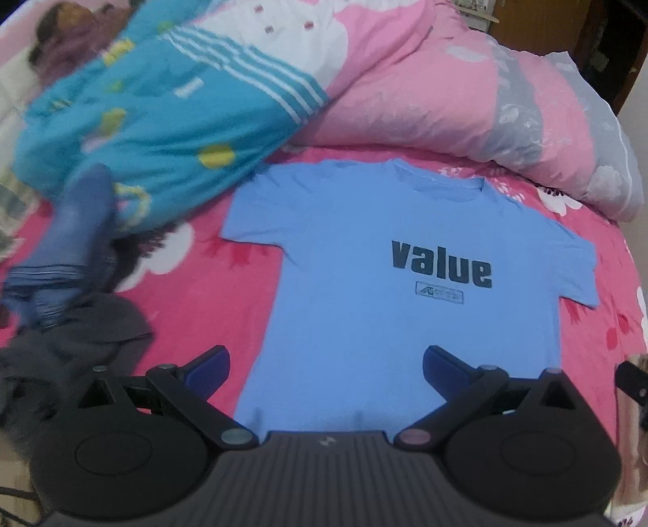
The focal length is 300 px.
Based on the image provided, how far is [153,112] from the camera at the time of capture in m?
0.406

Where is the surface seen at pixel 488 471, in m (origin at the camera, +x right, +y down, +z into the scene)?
(0.032, 0.038, 0.044)

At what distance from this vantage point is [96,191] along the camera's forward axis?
344 mm

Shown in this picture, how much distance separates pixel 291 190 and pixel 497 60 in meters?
0.593

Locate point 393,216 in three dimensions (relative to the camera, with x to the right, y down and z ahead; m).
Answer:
(0.107, -0.097, 0.475)

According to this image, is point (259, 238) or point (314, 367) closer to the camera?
point (314, 367)

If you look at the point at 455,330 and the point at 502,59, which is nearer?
the point at 455,330

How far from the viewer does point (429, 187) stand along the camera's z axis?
19.83 inches

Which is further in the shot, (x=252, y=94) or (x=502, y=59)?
(x=502, y=59)

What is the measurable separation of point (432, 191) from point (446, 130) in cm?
11.7

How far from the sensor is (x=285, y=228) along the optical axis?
45.9cm

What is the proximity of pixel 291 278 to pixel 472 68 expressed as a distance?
1.821 ft

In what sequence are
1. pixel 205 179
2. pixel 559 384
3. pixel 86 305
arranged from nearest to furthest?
1. pixel 559 384
2. pixel 86 305
3. pixel 205 179

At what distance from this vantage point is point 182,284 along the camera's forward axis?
418mm

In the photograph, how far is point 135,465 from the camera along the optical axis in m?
0.043

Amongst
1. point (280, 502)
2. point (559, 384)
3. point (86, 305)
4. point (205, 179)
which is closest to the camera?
point (280, 502)

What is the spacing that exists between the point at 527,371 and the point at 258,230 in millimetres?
453

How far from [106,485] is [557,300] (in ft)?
1.890

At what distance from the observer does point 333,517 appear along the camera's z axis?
0.038 meters

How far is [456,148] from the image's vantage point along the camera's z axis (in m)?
0.494

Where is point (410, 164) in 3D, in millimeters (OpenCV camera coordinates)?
(156, -209, 529)

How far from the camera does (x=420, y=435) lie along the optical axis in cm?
6.0

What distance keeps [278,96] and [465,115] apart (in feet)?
1.046
